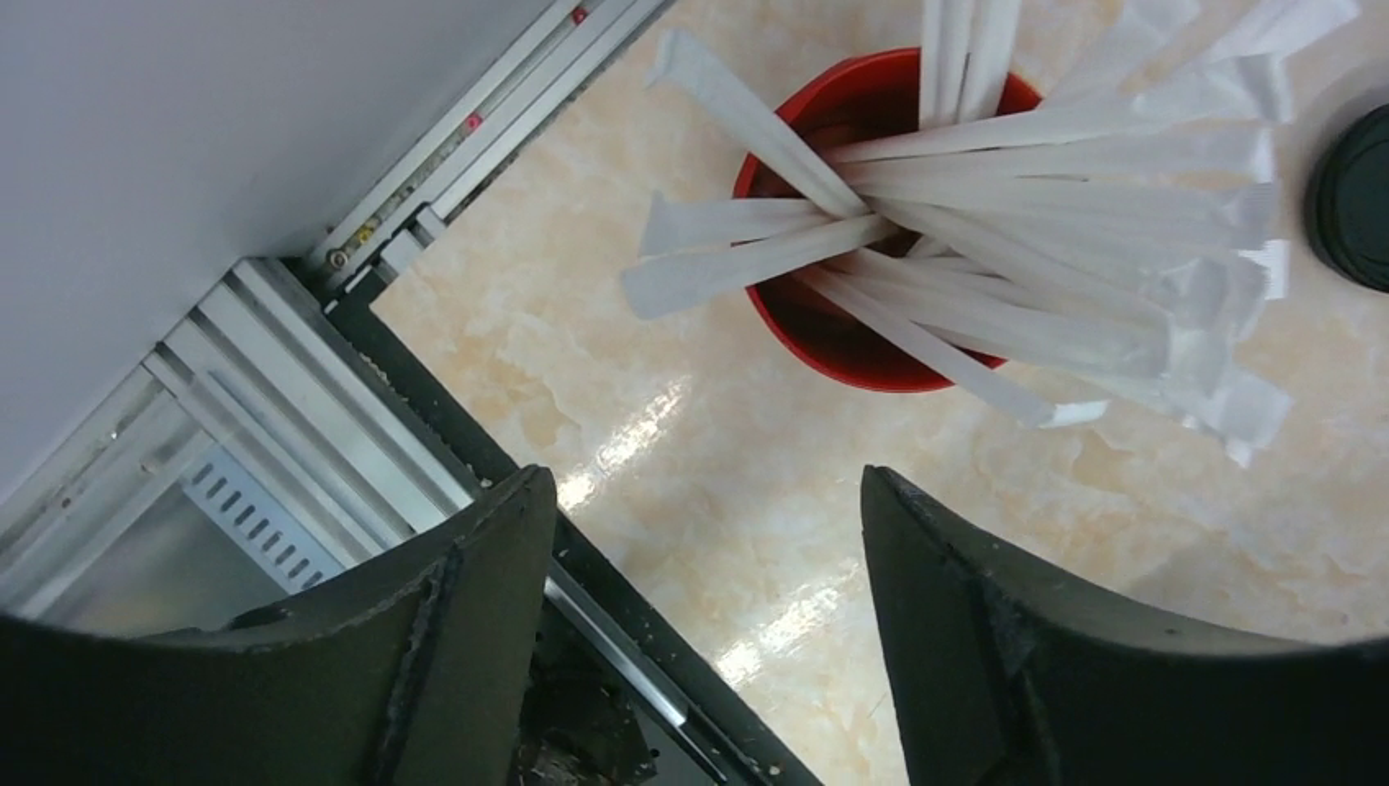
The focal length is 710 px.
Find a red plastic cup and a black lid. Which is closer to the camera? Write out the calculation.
Red plastic cup: at (855, 107), depth ≈ 24.9 cm
Black lid: at (1347, 189), depth ≈ 32.9 cm
Comparison: 24.9 < 32.9
Closer to the camera: red plastic cup
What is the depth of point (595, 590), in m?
0.419
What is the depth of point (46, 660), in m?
0.039
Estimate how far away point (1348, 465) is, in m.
0.373
